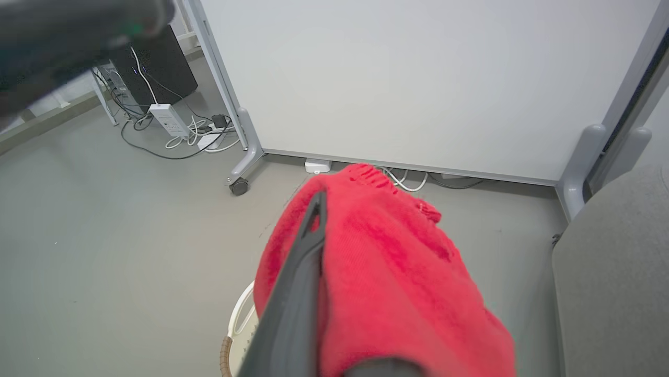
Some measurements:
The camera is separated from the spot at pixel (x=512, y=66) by 516 millimeters.
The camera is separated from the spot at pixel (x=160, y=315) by 608 millimeters.
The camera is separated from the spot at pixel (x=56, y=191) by 1141 millimeters.
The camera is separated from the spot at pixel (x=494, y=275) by 563 millimeters.
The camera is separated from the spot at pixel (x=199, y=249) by 749 millimeters.
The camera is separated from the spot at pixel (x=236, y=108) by 907 millimeters.
